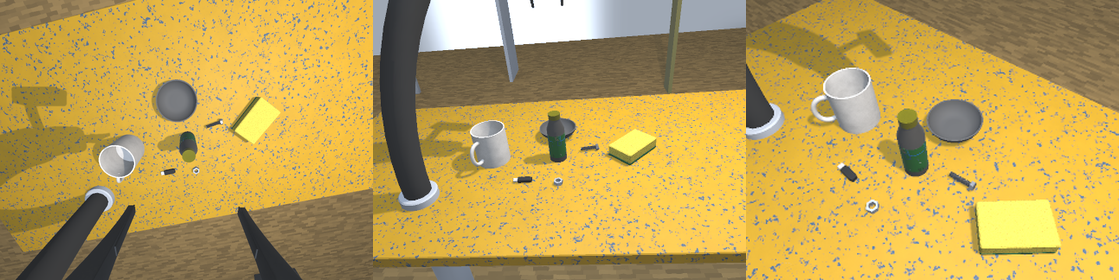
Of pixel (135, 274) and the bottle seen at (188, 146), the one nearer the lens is the bottle seen at (188, 146).
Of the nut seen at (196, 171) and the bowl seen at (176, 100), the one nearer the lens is the bowl.
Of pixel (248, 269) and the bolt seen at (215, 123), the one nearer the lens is the bolt seen at (215, 123).
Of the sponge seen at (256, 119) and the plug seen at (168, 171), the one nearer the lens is the sponge.
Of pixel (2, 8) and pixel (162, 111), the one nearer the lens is pixel (162, 111).
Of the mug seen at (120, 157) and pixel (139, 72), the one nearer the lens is pixel (139, 72).
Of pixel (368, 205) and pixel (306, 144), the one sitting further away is pixel (368, 205).
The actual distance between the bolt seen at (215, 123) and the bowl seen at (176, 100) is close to 0.127m.
